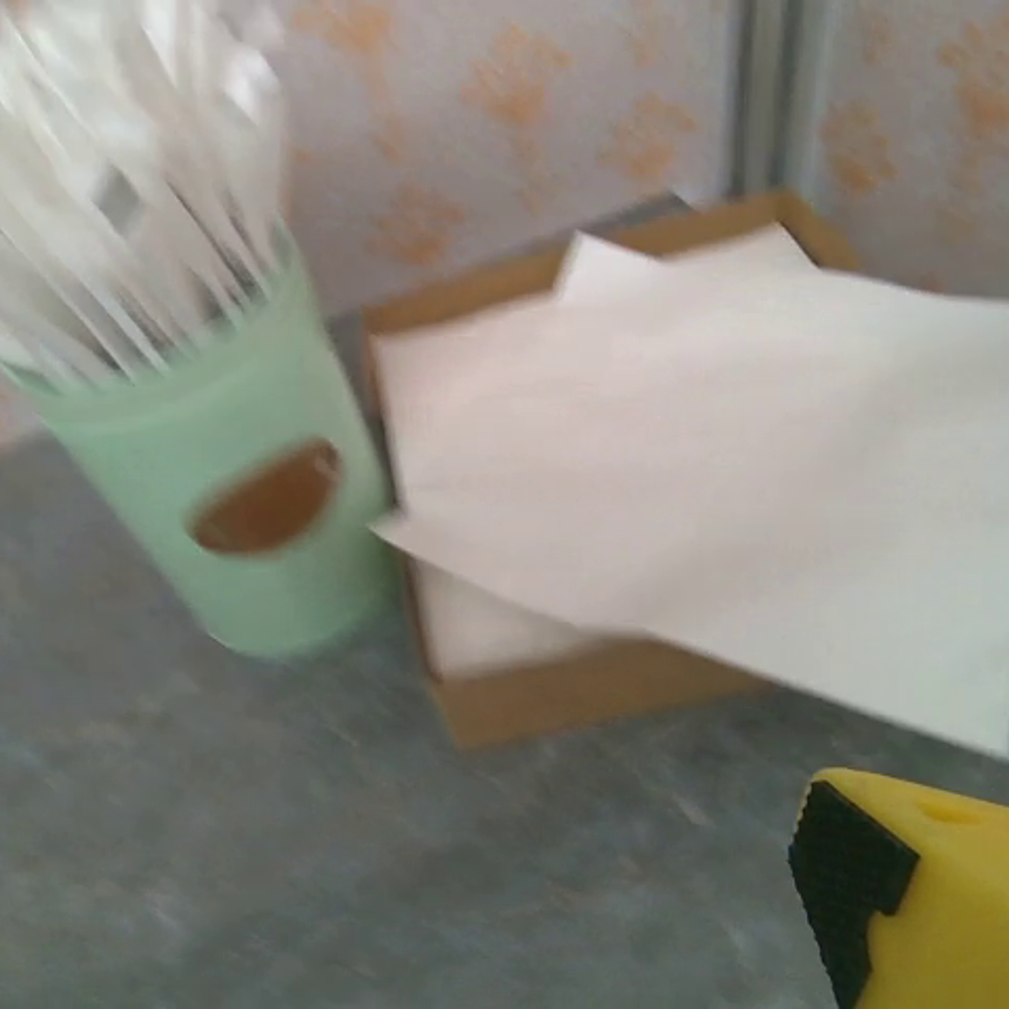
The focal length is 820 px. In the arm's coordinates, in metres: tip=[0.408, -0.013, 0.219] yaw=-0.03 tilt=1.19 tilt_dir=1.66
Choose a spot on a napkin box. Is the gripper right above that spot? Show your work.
Napkin box: at (587, 686)
Where the gripper would land: below the image
Offset right in the image ~ 0.019 m
Offset up in the image ~ 0.101 m
Image right, in the arm's axes = (cos(yaw), sin(yaw)) = (cos(-0.03), sin(-0.03)) = (1.000, -0.030)
Image up, in the arm's axes = (-sin(yaw), cos(yaw)) = (0.030, 1.000)
Move = offset right * image right + offset up * image up = 0.019 * (1.000, -0.030) + 0.101 * (0.030, 1.000) = (0.022, 0.100) m
Goal = tip + move = (0.408, -0.013) + (0.022, 0.100) = (0.430, 0.087) m
Length of the move = sqrt(0.022**2 + 0.100**2) = 0.102 m
Lined up (within 0.02 m)? 0.102 >= 0.02, so no
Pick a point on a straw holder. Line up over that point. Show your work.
Straw holder: at (228, 503)
Where the gripper would land: below the image
Offset right in the image ~ -0.085 m
Offset up in the image ~ 0.149 m
Image right, in the arm's axes = (cos(yaw), sin(yaw)) = (cos(-0.03), sin(-0.03)) = (1.000, -0.030)
Image up, in the arm's axes = (-sin(yaw), cos(yaw)) = (0.030, 1.000)
Move = offset right * image right + offset up * image up = -0.085 * (1.000, -0.030) + 0.149 * (0.030, 1.000) = (-0.081, 0.152) m
Goal = tip + move = (0.408, -0.013) + (-0.081, 0.152) = (0.327, 0.139) m
Length of the move = sqrt((-0.081)**2 + 0.152**2) = 0.172 m
Lined up before the move (within 0.02 m)? 0.172 >= 0.02, so no
